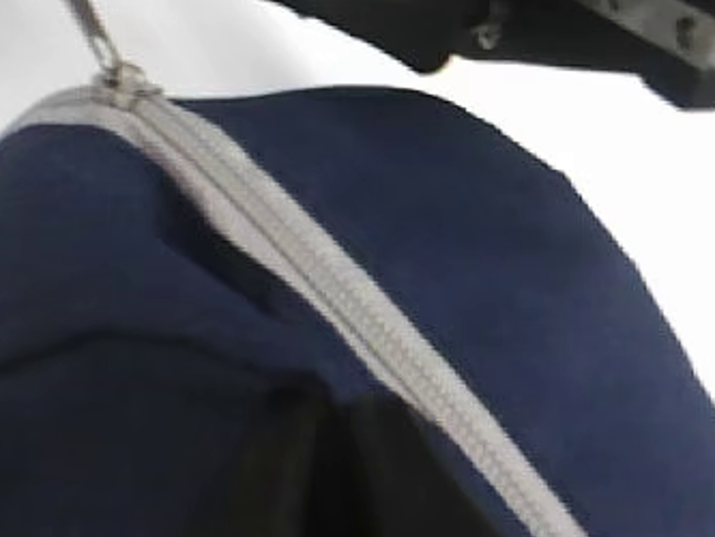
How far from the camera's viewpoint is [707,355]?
2.057 feet

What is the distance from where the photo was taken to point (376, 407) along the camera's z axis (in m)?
0.115

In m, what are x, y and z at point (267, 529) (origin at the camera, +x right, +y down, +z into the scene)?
(-0.007, 0.021, 0.087)

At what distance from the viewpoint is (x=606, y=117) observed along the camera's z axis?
683 millimetres

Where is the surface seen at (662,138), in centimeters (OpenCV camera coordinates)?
(20.2, -8.7, 71.0)

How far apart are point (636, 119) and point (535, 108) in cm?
9.5

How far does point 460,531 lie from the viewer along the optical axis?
0.292ft

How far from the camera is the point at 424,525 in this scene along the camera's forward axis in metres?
0.090

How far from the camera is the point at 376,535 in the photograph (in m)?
0.088

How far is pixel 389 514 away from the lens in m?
0.091

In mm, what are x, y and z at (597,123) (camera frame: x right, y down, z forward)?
(153, -92, 676)

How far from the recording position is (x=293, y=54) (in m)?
0.538

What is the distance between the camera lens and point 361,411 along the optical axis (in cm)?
11.2
